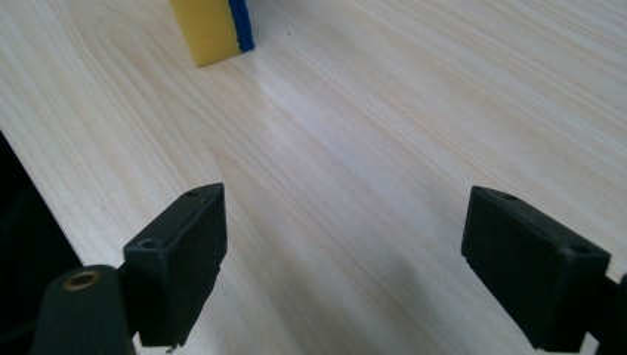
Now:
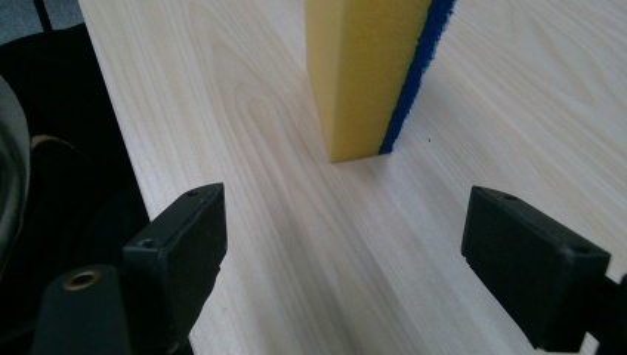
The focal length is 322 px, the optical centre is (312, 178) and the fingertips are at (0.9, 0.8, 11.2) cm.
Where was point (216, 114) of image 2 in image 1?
[77, 49]
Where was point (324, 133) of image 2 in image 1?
[187, 45]
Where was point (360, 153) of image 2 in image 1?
[223, 54]
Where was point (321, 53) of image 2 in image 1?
out of view
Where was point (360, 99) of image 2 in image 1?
out of view
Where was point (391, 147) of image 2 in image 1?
[252, 44]
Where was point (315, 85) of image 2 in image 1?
out of view
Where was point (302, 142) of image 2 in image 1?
[168, 57]
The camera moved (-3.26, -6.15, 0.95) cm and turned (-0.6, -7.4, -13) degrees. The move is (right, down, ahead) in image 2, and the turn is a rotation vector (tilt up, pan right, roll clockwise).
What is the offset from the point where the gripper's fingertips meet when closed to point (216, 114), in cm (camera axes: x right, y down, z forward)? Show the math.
Same point in image 1: (77, 49)
Lens distortion: small
With the camera's turn undone = (77, 49) rotated by (0.6, 7.4, 13) degrees = (166, 13)
Parallax in y = 13 − 114 = -101 px
Pixels from centre = 13 − 178 = -165 px
Depth = (focal length × move down − pixels from centre × move ahead) ÷ parallax = (322 × (-6.15) − (-165) × 0.95) ÷ (-101) = (-1980.3 − (-156.75)) ÷ (-101) = -1823.55 ÷ (-101) = 18.1 cm
Right of the camera = (x − centre x) × depth ÷ focal length = (216 − 312) × 18.1 ÷ 322 = -5.4 cm
Down from the camera = (y − centre y) × depth ÷ focal length = (114 − 178) × 18.1 ÷ 322 = -3.6 cm
Offset = (right, down, depth) − fingertips = (-5.4, -3.6, 18.1) − (0.9, 0.8, 11.2) = (-6.3, -4.4, 6.9) cm
Between the fingers? no
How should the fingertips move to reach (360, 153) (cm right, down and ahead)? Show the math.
Same point in image 1: (223, 54)
Lens distortion: small
With the camera's turn undone = (223, 54) rotated by (0.6, 7.4, 13) degrees = (296, 41)
Parallax in y = 41 − 153 = -112 px
Pixels from centre = 41 − 178 = -137 px
Depth = (focal length × move down − pixels from centre × move ahead) ÷ parallax = (322 × (-6.15) − (-137) × 0.95) ÷ (-112) = (-1980.3 − (-130.15)) ÷ (-112) = -1850.15 ÷ (-112) = 16.5 cm
Right of the camera = (x − centre x) × depth ÷ focal length = (360 − 312) × 16.5 ÷ 322 = 2.5 cm
Down from the camera = (y − centre y) × depth ÷ focal length = (153 − 178) × 16.5 ÷ 322 = -1.3 cm
Offset = (right, down, depth) − fingertips = (2.5, -1.3, 16.5) − (0.9, 0.8, 11.2) = (1.6, -2.1, 5.3) cm
Between the fingers? no
